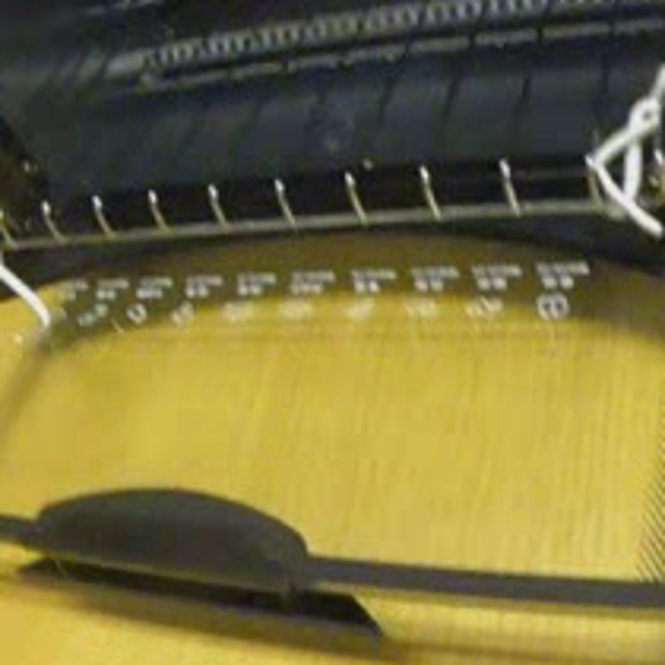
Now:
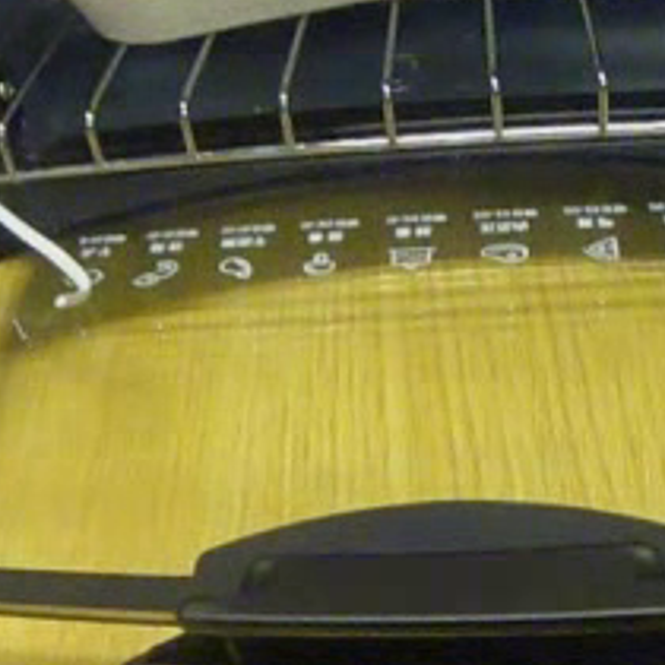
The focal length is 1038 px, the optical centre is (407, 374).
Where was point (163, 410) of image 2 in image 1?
[120, 403]
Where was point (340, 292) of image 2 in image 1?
[252, 326]
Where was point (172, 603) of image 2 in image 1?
[21, 539]
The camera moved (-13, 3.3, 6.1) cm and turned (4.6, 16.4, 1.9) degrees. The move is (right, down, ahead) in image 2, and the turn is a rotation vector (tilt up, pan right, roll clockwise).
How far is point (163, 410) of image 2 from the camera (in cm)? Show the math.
Match in image 1: (120, 403)
Lens distortion: too large to triangulate
Depth by eye ≈ 23.7 cm
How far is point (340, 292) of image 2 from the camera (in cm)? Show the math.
Match in image 1: (252, 326)
Lens distortion: too large to triangulate
Depth by eye ≈ 25.5 cm
